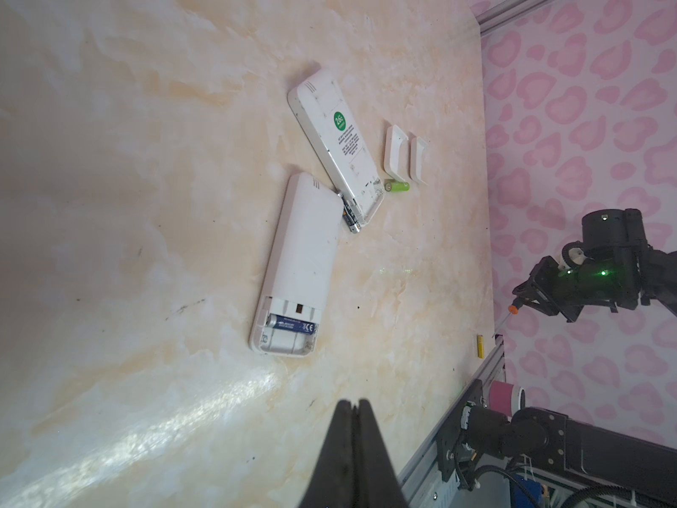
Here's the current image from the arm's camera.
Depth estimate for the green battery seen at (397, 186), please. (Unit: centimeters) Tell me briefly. 33.7 cm from the camera.
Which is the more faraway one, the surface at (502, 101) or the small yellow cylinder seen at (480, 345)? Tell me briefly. The surface at (502, 101) is deeper.
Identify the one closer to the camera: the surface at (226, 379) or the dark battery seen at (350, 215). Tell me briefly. That's the surface at (226, 379).
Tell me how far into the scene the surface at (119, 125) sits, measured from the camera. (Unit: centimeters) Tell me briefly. That's 15.1 cm.
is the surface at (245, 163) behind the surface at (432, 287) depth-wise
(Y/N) N.
